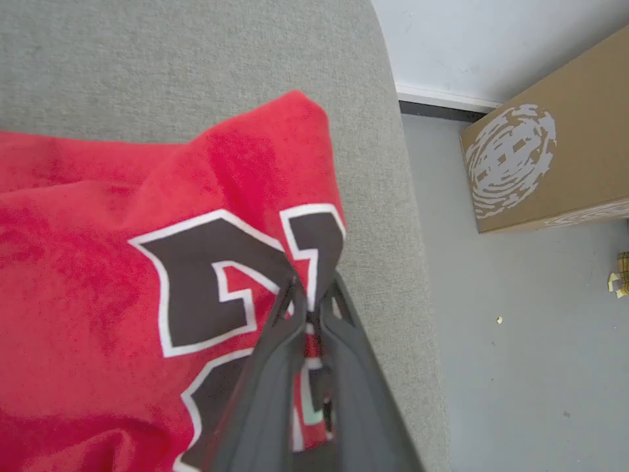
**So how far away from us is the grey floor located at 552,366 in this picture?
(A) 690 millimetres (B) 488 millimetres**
(A) 690 millimetres

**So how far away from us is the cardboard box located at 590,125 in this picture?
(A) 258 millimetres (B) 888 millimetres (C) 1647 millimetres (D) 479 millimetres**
(D) 479 millimetres

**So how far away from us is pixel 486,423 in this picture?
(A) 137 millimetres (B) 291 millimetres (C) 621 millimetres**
(C) 621 millimetres

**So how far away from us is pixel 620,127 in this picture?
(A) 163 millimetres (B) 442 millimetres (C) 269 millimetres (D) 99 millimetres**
(B) 442 millimetres

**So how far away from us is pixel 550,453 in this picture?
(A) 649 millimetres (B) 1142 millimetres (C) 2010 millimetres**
(A) 649 millimetres

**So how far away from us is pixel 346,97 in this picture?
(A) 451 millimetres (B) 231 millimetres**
(B) 231 millimetres

